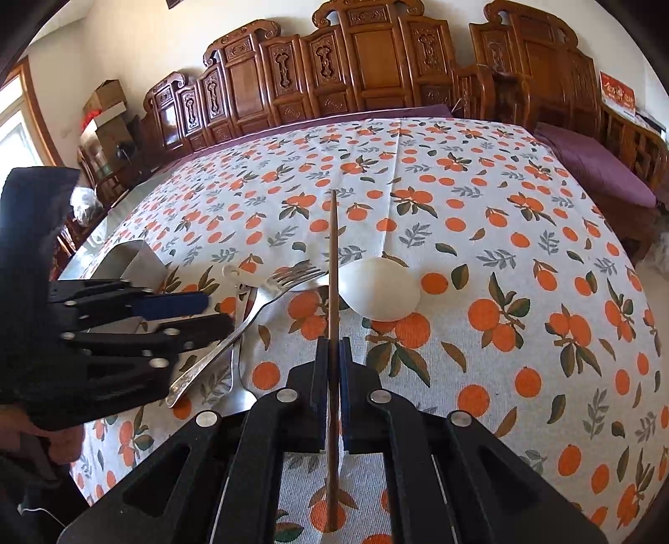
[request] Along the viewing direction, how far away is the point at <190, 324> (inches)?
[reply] 5.3 in from the camera.
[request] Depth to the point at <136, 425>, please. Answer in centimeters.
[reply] It's about 15.4 cm away.
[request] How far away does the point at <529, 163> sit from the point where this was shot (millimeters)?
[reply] It's about 281 mm away.
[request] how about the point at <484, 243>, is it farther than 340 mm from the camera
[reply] Nope.
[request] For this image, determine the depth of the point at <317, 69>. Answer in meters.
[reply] 0.918 m, roughly.
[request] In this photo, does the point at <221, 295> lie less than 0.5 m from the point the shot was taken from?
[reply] Yep.
